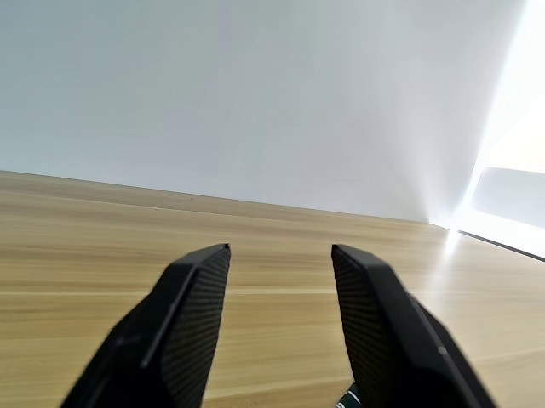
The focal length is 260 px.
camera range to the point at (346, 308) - 85mm
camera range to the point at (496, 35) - 775mm
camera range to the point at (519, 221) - 817mm
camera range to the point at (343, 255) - 88mm
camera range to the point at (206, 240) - 406mm
